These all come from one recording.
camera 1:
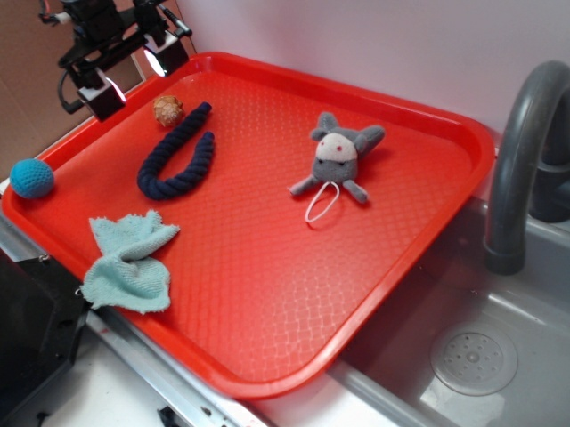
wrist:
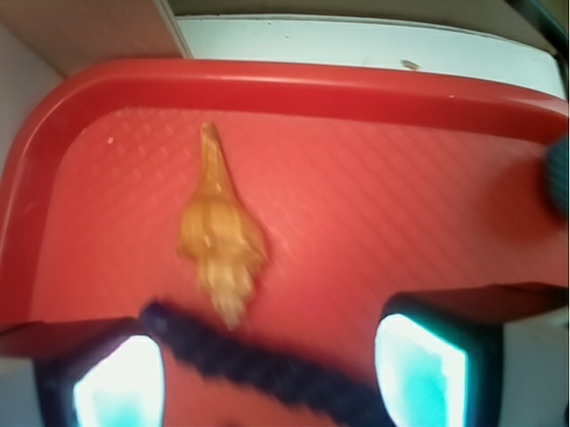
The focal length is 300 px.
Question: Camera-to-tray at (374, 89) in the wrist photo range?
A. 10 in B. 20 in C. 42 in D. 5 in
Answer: D

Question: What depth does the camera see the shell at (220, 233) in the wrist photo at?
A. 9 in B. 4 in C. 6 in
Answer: B

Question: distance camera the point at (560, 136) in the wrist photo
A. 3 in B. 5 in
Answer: B

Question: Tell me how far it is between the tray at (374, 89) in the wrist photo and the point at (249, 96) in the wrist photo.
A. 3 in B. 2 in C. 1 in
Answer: B

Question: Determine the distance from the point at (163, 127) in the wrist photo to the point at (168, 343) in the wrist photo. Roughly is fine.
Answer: 4 in

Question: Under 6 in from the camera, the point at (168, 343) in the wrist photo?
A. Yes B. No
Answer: A

